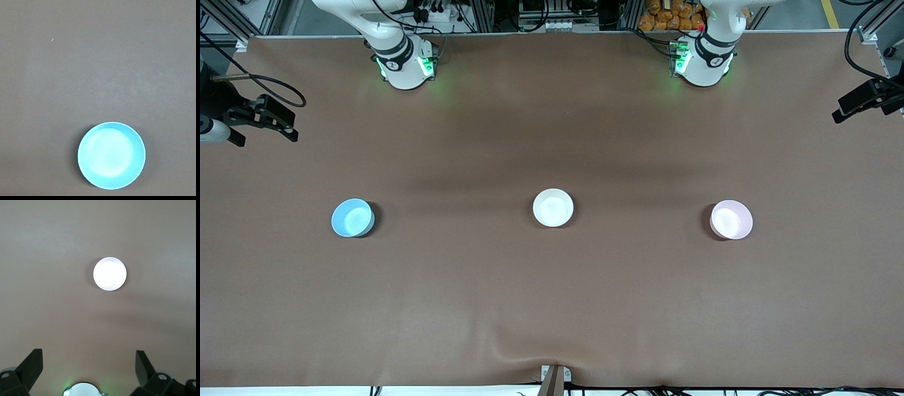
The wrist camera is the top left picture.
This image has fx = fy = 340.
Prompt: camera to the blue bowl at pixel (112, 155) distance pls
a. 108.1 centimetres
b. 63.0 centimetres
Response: b.

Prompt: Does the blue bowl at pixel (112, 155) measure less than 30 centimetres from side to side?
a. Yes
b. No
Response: a.

